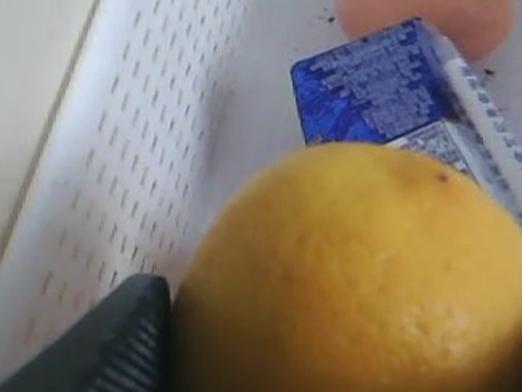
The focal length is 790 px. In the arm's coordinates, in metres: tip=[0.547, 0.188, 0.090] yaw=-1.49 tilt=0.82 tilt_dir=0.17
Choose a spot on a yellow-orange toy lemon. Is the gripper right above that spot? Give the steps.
Yellow-orange toy lemon: at (354, 291)
Where the gripper would land: (360, 336)
Gap right in the image ≈ 0.001 m
Gap up in the image ≈ 0.000 m
Image right, in the arm's axes = (cos(yaw), sin(yaw)) = (cos(-1.49), sin(-1.49)) = (0.081, -0.997)
Image up, in the arm's axes = (-sin(yaw), cos(yaw)) = (0.997, 0.081)
Move = gap right · image right + gap up · image up = 0.001 · (0.081, -0.997) + 0.000 · (0.997, 0.081) = (0.000, -0.001) m
Goal = tip + move = (0.547, 0.188) + (0.000, -0.001) = (0.547, 0.187) m
Distance to move = √(0.000² + (-0.001)²) = 0.001 m
Lined up (within 0.02 m)? 0.001 < 0.02, so yes
